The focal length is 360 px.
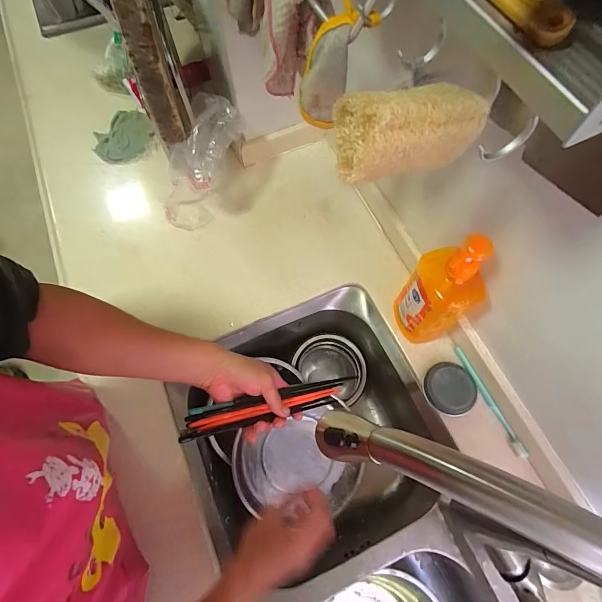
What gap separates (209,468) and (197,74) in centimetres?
85.5

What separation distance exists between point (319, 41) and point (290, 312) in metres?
0.419

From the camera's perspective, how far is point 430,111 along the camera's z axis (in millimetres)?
230

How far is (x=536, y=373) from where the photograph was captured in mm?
634

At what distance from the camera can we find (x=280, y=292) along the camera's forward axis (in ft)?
2.153

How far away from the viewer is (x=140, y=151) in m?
0.774

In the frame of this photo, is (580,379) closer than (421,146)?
No

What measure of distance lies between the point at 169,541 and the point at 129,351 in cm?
30.0

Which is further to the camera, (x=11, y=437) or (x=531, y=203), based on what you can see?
(x=531, y=203)

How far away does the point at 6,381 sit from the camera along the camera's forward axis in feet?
0.984

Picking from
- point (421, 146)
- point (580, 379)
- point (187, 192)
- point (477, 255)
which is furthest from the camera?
point (187, 192)

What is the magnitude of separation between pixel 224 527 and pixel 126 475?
0.171 metres

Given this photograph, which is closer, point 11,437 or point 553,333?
point 11,437

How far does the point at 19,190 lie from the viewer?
6.334 ft

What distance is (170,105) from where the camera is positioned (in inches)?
21.34

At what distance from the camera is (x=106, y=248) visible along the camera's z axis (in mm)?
724

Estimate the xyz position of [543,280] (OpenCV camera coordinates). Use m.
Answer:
(0.397, -0.034, 0.583)

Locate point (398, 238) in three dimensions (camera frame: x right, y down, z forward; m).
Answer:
(0.182, -0.116, 0.666)

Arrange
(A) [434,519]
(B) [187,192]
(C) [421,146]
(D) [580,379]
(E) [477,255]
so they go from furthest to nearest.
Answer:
(B) [187,192], (D) [580,379], (A) [434,519], (E) [477,255], (C) [421,146]

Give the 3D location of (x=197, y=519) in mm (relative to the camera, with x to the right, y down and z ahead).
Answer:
(-151, 319, 522)

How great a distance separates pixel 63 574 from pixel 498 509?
299 mm

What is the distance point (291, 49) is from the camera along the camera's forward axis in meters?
0.402

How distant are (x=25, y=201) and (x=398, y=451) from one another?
7.833 feet
